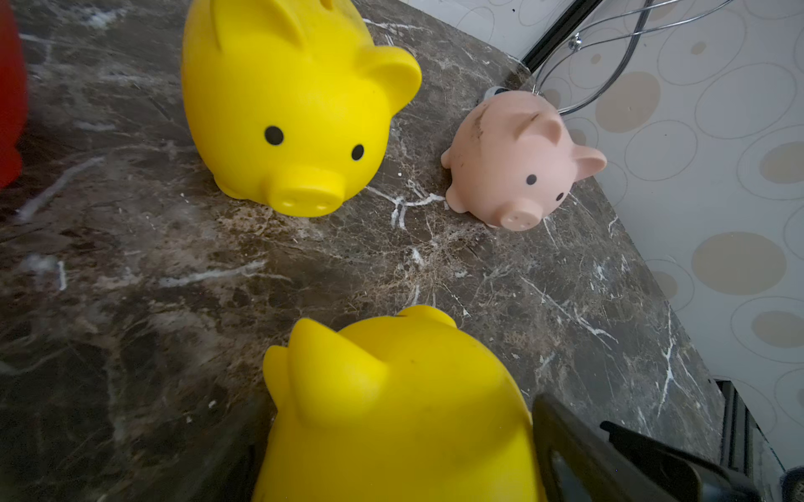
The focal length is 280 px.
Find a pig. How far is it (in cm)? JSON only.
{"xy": [294, 91], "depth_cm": 10.9}
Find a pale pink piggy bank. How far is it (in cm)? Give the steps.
Location: (515, 159)
Edges: (464, 120), (555, 208)
Apparent span = √((555 − 464)² + (208 − 120)²) = 127 px
Physical span ≈ 10.7 cm
Distance from the camera = focal length × physical span ÷ apparent span = 280 × 10.7 ÷ 127 = 23.6 cm
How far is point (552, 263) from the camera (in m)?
0.341
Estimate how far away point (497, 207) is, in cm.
23.7
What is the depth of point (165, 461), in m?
0.113
